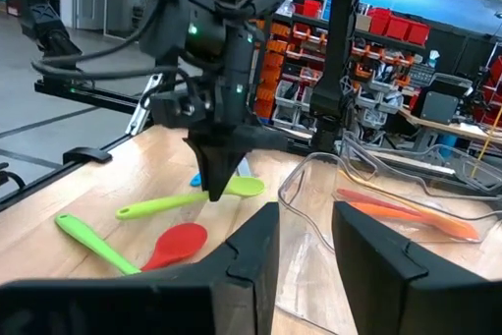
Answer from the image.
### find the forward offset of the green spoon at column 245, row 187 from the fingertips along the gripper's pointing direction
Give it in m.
0.323 m ahead.

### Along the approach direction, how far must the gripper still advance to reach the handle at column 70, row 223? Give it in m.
Something like 0.177 m.

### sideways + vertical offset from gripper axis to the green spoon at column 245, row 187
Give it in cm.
You'd move 5.3 cm to the left and 14.4 cm down.

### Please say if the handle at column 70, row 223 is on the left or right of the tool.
Easy: left.

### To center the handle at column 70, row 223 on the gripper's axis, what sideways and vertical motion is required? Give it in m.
Aligning the claw with the handle at column 70, row 223 in the tool frame takes 0.216 m to the left and 0.115 m down.

